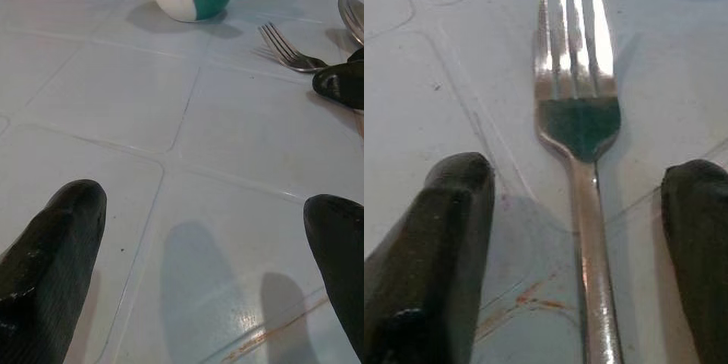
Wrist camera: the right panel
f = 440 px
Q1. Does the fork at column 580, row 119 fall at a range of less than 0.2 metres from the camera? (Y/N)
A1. Y

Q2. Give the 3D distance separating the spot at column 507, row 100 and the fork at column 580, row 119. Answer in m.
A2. 0.026 metres

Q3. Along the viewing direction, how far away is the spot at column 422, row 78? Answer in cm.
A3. 13.8 centimetres

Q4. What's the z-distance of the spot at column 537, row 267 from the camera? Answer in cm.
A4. 10.2 centimetres

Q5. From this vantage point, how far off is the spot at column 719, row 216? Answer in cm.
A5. 7.6 centimetres

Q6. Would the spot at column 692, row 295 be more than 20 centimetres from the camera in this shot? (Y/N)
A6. N

